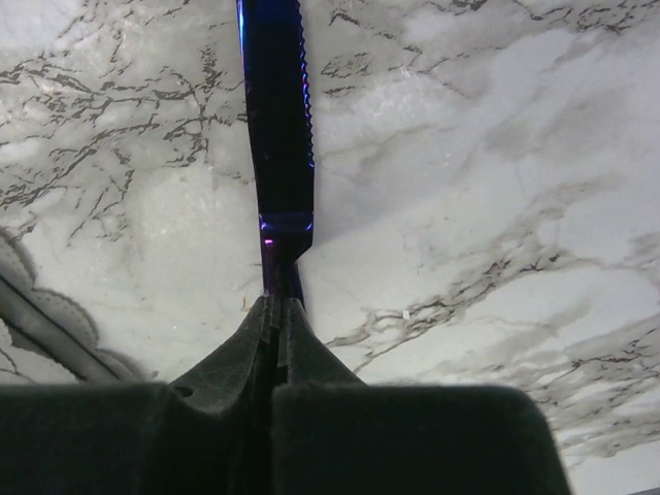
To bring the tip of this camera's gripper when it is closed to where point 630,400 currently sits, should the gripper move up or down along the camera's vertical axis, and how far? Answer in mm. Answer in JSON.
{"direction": "down", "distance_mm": 56}

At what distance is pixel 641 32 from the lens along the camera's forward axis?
0.437 feet

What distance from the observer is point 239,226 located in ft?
0.519

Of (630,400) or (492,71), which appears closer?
(492,71)

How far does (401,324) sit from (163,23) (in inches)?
5.50

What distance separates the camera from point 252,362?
88mm

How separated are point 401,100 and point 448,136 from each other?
0.020 meters

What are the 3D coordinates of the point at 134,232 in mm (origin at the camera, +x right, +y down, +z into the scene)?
(-71, -5, 156)

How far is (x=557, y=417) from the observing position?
234mm

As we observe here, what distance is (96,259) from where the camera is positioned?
0.161 m

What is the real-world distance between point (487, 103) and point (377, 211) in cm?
4.8

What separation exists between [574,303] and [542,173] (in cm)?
6.6

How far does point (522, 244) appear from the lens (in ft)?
0.564

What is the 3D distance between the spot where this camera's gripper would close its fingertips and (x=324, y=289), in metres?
0.032

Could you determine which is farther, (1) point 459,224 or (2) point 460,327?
(2) point 460,327

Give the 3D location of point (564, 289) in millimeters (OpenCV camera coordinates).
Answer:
(94, 17, 186)

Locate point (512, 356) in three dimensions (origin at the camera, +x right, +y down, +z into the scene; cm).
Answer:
(8.1, 4.9, 20.6)

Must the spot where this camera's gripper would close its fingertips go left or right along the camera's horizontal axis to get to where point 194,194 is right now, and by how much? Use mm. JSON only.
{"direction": "left", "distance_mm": 31}

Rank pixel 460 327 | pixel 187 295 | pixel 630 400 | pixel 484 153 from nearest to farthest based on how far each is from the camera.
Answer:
1. pixel 484 153
2. pixel 187 295
3. pixel 460 327
4. pixel 630 400

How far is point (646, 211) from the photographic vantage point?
0.168m

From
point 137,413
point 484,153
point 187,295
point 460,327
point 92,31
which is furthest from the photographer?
point 460,327

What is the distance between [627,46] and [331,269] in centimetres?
11.5

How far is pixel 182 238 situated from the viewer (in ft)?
0.522

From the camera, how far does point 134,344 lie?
18.6cm

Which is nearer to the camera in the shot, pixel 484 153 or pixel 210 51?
pixel 210 51

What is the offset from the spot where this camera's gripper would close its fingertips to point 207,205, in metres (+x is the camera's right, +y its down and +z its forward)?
(-0.027, -0.034, 0.004)

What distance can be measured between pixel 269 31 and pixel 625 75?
107 millimetres
